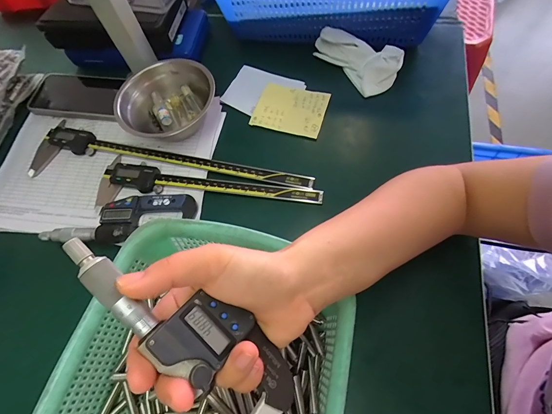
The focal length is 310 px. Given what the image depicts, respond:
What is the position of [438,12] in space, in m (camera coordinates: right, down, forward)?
(0.196, -0.235, 0.373)

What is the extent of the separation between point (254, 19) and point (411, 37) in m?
0.216

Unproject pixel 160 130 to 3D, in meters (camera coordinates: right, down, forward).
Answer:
(-0.158, -0.104, 0.422)

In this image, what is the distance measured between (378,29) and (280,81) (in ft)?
0.477

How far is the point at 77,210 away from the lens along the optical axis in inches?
15.34

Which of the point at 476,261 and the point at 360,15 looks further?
the point at 360,15

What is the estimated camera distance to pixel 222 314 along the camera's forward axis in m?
0.189

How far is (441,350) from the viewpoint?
0.960 feet

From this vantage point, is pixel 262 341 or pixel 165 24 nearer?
pixel 262 341

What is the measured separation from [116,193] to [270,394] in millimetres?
313

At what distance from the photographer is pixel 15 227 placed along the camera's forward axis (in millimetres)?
386

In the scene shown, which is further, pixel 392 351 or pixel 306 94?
pixel 306 94

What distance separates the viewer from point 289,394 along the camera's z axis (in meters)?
0.198

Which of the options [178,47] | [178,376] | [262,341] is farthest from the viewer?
[178,47]

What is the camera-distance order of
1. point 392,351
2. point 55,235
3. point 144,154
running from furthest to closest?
point 144,154, point 55,235, point 392,351

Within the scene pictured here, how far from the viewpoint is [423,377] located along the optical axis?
11.16 inches

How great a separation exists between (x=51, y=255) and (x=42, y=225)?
3.9 centimetres

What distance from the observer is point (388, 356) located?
11.55 inches

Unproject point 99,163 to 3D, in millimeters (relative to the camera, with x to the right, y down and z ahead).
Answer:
(-238, -59, 418)

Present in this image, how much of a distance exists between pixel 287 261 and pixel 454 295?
214 millimetres

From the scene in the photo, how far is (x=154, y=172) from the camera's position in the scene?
39.1 centimetres

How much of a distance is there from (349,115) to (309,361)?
0.331m

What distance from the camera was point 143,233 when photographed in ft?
0.955
